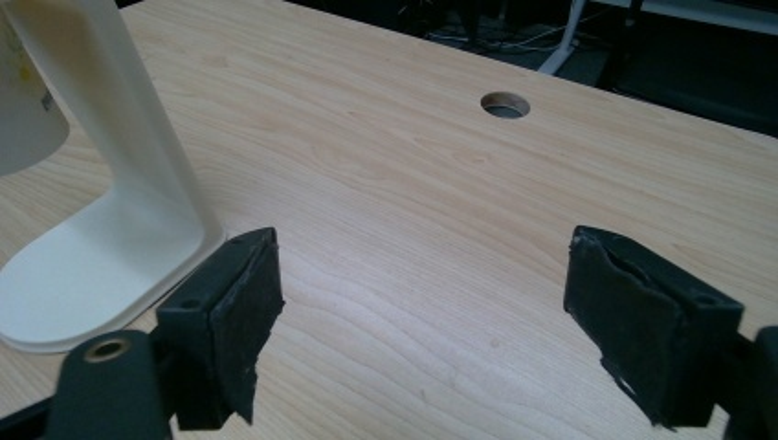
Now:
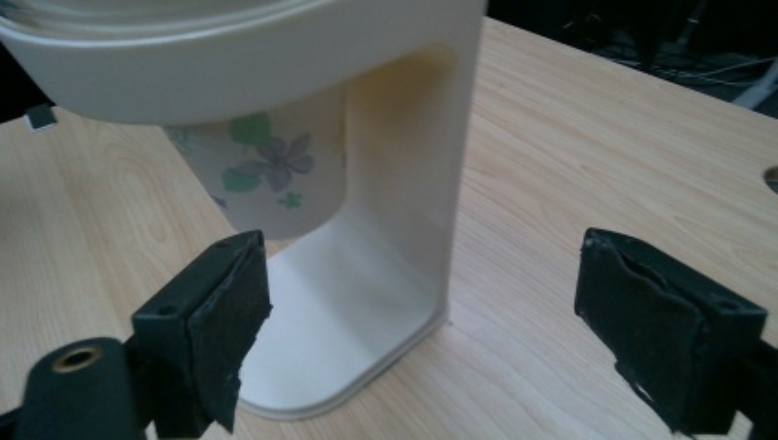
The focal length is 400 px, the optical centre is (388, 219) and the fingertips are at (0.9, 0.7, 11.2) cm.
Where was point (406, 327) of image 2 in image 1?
[180, 253]
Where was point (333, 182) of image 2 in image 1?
[42, 119]
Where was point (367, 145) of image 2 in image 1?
[77, 91]
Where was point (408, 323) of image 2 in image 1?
[180, 250]
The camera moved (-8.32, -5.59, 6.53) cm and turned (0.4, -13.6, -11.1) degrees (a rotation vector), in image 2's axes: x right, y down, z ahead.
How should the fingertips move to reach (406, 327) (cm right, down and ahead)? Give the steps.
Match in image 1: (180, 253)
Lens distortion: small
Without the rotation = (180, 253) rotated by (-0.4, 13.6, 11.1) degrees = (286, 224)
Parallax in x = 286 - 406 = -120 px
Pixels from centre = 286 - 388 = -102 px
Depth = (focal length × move right - pixels from centre × move ahead) / parallax = (400 × (-8.32) - (-102) × 6.53) / (-120) = (-3328 - (-666.06)) / (-120) = -2661.94 / (-120) = 22.2 cm
Right of the camera = (x - centre x) × depth / focal length = (406 - 388) × 22.2 / 400 = 1.0 cm
Down from the camera = (y - centre y) × depth / focal length = (327 - 219) × 22.2 / 400 = 6.0 cm
Offset = (right, down, depth) - fingertips = (1.0, 6.0, 22.2) - (0.9, 0.7, 11.2) = (0.1, 5.3, 11.0) cm
Would closing now pinch that exact spot? no
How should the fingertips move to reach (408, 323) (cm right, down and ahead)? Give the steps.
Match in image 1: (180, 250)
Lens distortion: small
Without the rotation = (180, 250) rotated by (-0.4, 13.6, 11.1) degrees = (287, 222)
Parallax in x = 287 - 408 = -121 px
Pixels from centre = 287 - 388 = -101 px
Depth = (focal length × move right - pixels from centre × move ahead) / parallax = (400 × (-8.32) - (-101) × 6.53) / (-121) = (-3328 - (-659.53)) / (-121) = -2668.47 / (-121) = 22.1 cm
Right of the camera = (x - centre x) × depth / focal length = (408 - 388) × 22.1 / 400 = 1.1 cm
Down from the camera = (y - centre y) × depth / focal length = (323 - 219) × 22.1 / 400 = 5.7 cm
Offset = (right, down, depth) - fingertips = (1.1, 5.7, 22.1) - (0.9, 0.7, 11.2) = (0.2, 5.0, 10.9) cm
Would closing now pinch that exact spot? no
